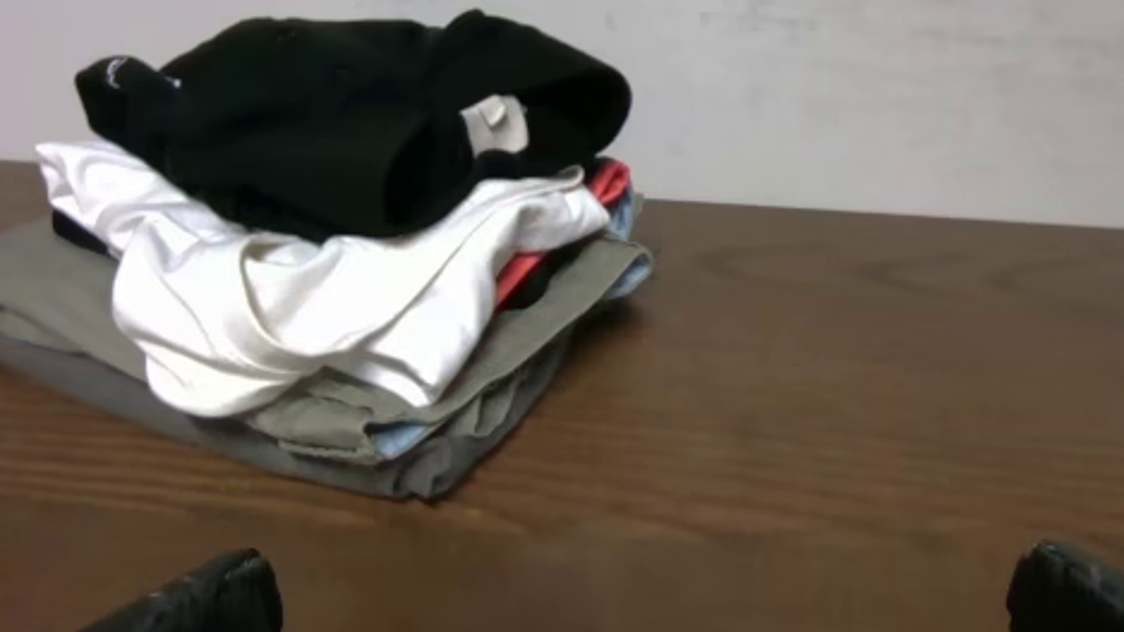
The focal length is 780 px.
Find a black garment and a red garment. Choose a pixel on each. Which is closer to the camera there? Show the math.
Black garment: at (298, 125), depth: about 33.4 cm
Red garment: at (612, 175), depth: about 42.7 cm
Depths: 33.4 < 42.7
Answer: black garment
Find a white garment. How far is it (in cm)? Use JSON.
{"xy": [250, 307], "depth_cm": 28.1}
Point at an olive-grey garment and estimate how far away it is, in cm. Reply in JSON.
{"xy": [432, 468], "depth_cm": 31.2}
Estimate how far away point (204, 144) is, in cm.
32.9
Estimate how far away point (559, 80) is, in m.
0.369
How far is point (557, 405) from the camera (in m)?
0.392
